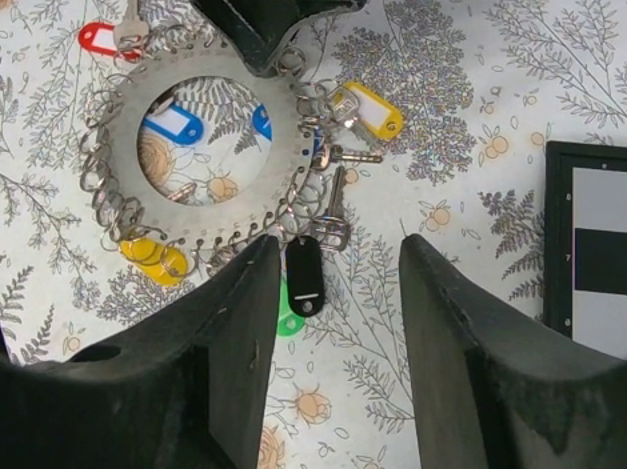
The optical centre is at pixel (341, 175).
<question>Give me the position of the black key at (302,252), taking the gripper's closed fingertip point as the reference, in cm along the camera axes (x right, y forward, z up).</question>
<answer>(-2.3, 19.5, -2.7)</answer>
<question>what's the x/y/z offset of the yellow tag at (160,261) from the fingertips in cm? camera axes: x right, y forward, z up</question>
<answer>(-10.8, 19.9, -3.4)</answer>
